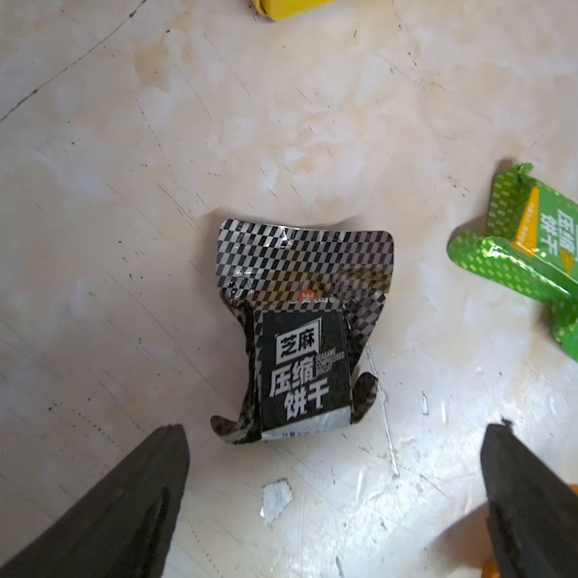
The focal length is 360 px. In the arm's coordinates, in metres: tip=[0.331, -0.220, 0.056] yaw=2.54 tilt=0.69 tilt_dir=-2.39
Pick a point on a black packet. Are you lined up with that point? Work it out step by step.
Black packet: at (298, 336)
Where the gripper would land if it went straight down: (315, 423)
Offset right in the picture ≈ -0.007 m
Offset up in the picture ≈ 0.026 m
Picture right, in the arm's axes = (cos(yaw), sin(yaw)) = (cos(2.54), sin(2.54)) = (-0.824, 0.566)
Picture up, in the arm's axes = (-sin(yaw), cos(yaw)) = (-0.566, -0.824)
Move = offset right · picture right + offset up · picture up = -0.007 · (-0.824, 0.566) + 0.026 · (-0.566, -0.824) = (-0.009, -0.025) m
Target = tip + move = (0.331, -0.220) + (-0.009, -0.025) = (0.322, -0.245) m
Distance to move = √((-0.009)² + (-0.025)²) = 0.027 m
Lined up (within 0.02 m)? 0.027 ≥ 0.02, so no
